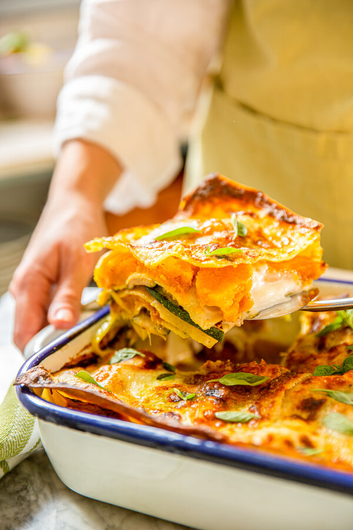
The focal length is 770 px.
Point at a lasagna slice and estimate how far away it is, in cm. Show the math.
Position in the image: (207, 263)
Edge pixels: (101, 295), (320, 229)
Size in the image = √((320 - 101)² + (295 - 229)²) = 229 px
Actual size ≈ 11.0 cm
Depth = focal length · actual size / size in the image = 770 · 11.0 / 229 = 37.0 cm
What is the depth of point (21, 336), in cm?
43.0
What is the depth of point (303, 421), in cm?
30.2
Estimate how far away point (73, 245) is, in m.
0.45
